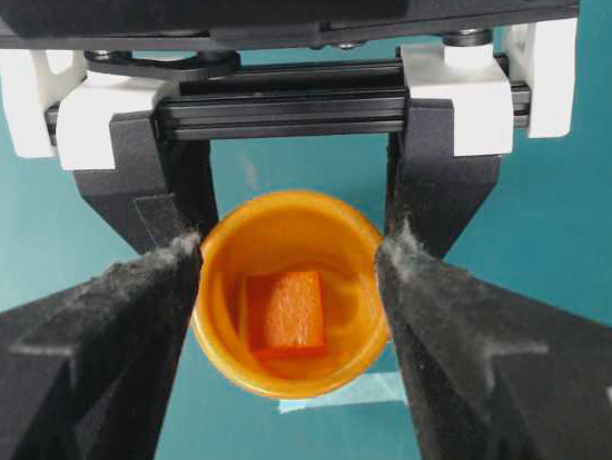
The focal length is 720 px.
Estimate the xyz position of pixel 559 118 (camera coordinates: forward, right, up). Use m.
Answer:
(0.145, 0.051, 0.022)

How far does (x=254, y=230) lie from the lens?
167 mm

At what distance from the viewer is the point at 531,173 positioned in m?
0.296

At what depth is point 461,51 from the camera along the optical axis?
14.9 centimetres

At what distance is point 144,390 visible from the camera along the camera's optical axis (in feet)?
0.406

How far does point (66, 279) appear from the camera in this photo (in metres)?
0.303

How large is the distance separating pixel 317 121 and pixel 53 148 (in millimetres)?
57

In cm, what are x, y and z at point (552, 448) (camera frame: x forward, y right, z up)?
(7.5, 2.6, -2.3)

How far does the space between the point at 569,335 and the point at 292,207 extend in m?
0.082

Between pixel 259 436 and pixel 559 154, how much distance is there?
166 millimetres

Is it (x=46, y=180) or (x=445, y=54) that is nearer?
(x=445, y=54)

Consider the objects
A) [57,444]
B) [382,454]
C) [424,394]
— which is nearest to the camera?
[57,444]

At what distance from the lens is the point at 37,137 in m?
0.152

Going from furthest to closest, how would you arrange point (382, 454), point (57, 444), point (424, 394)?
point (382, 454), point (424, 394), point (57, 444)

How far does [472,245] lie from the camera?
0.287 metres

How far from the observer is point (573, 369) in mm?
85

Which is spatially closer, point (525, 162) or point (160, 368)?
point (160, 368)

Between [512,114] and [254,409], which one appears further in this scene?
[254,409]

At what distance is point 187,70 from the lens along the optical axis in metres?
0.146

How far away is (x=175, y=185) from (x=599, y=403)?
0.103 metres

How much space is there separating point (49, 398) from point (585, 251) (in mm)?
248

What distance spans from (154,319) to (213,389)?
6.92 inches

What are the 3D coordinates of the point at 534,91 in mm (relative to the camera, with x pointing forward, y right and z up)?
(143, 45, 27)
